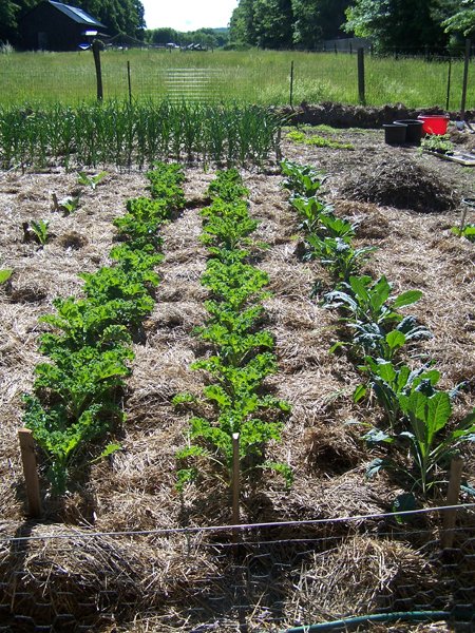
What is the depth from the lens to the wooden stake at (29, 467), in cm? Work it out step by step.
Edge pixels: (24, 428), (36, 518)
Physical size parallel to the image plane ≈ 33.7 cm
Size in the image = √((36 − 24)² + (518 − 428)²) = 91 px
Focal length ≈ 630 px
Depth = focal length × physical size / size in the image = 630 × 33.7 / 91 = 233.3 cm
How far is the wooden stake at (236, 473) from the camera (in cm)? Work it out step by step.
Edge pixels: (236, 432), (235, 525)
Physical size parallel to the image plane ≈ 34.1 cm
Size in the image = √((236 − 235)² + (525 − 432)²) = 93 px
Depth = focal length × physical size / size in the image = 630 × 34.1 / 93 = 231.0 cm
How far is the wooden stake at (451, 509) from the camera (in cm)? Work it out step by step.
Edge pixels: (457, 455), (444, 549)
Physical size parallel to the image plane ≈ 34.4 cm
Size in the image = √((457 − 444)² + (549 − 455)²) = 95 px
Depth = focal length × physical size / size in the image = 630 × 34.4 / 95 = 228.1 cm
